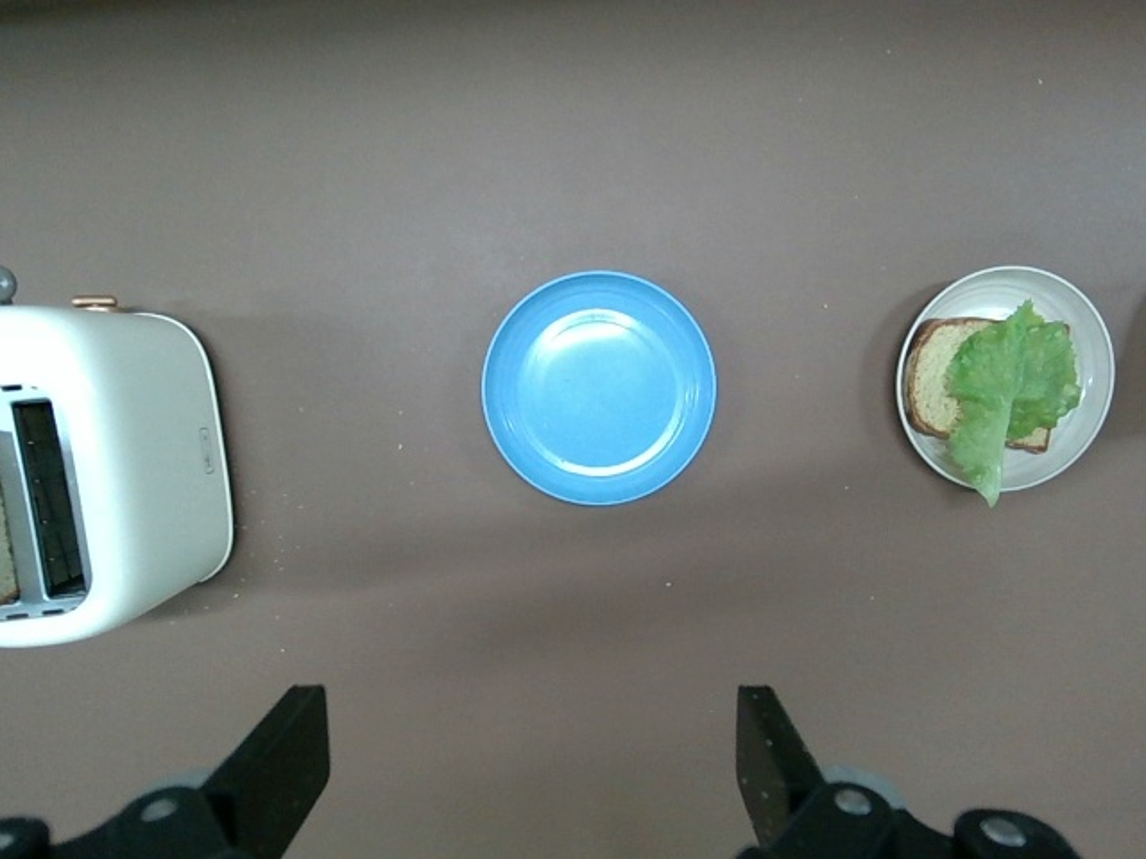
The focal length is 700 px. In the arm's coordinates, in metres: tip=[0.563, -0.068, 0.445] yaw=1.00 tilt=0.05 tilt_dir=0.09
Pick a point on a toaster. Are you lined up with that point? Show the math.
Toaster: pixel (117, 519)
Going straight down, the gripper lands at: (550, 442)
Error right in the picture ≈ -0.282 m
Error up in the picture ≈ -0.023 m
Picture right, in the arm's axes = (cos(yaw), sin(yaw)) = (cos(1.00), sin(1.00)) = (0.540, 0.841)
Picture up, in the arm's axes = (-sin(yaw), cos(yaw)) = (-0.841, 0.540)
Move = error right × picture right + error up × picture up = -0.282 × (0.540, 0.841) + (-0.023) × (-0.841, 0.540) = (-0.133, -0.250) m
New position = tip + move = (0.563, -0.068) + (-0.133, -0.250) = (0.430, -0.318) m
Distance to move = √((-0.133)² + (-0.250)²) = 0.283 m
Lined up (within 0.02 m)? 0.283 ≥ 0.02, so no
